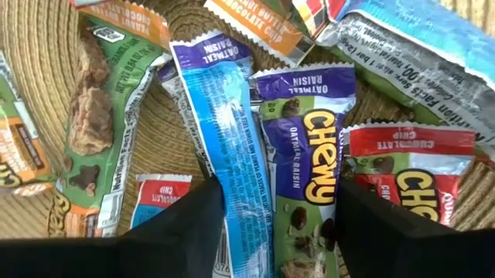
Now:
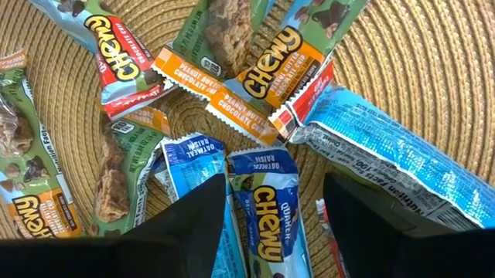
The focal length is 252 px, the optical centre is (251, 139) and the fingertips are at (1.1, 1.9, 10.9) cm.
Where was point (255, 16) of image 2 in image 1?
out of view
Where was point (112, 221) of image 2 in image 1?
[90, 154]
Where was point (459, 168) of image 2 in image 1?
out of view
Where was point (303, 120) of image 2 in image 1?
[337, 12]
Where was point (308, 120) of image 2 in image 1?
[344, 12]
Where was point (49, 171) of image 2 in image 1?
[3, 95]
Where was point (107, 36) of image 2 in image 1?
out of view
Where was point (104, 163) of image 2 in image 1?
[82, 78]
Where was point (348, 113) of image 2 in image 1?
[397, 2]
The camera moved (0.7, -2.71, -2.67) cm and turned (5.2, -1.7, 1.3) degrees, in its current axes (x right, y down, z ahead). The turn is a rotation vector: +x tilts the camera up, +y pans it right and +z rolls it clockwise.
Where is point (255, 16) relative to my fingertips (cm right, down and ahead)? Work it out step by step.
Same point in image 1: out of view, so can't triangulate
Depth ≈ 12.7 cm
Right of the camera = (x - centre x) × depth / focal length = (255 - 251) × 12.7 / 252 = 0.2 cm
Down from the camera = (y - centre y) × depth / focal length = (16 - 139) × 12.7 / 252 = -6.2 cm
From the fingertips = (right, down, depth) - fingertips = (0.2, -6.2, 12.7) - (1.1, 1.9, 10.9) = (-0.9, -8.1, 1.8) cm
Between the fingers? no
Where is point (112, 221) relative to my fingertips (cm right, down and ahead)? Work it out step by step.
Same point in image 1: (90, 154)
Lens distortion: small
Without the rotation = (90, 154) rotated by (-5.2, 1.7, -1.3) degrees = (99, 180)
Disparity in y = 180 - 221 = -41 px
Pixels from centre = 180 - 139 = 41 px
Depth = (focal length × move down - pixels from centre × move ahead) / disparity = (252 × (-2.71) - 41 × (-2.67)) / (-41) = (-682.92 - (-109.47)) / (-41) = -573.45 / (-41) = 14.0 cm
Right of the camera = (x - centre x) × depth / focal length = (112 - 251) × 14.0 / 252 = -7.7 cm
Down from the camera = (y - centre y) × depth / focal length = (221 - 139) × 14.0 / 252 = 4.6 cm
From the fingertips = (right, down, depth) - fingertips = (-7.7, 4.6, 14.0) - (1.1, 1.9, 10.9) = (-8.8, 2.7, 3.1) cm
Between the fingers? no
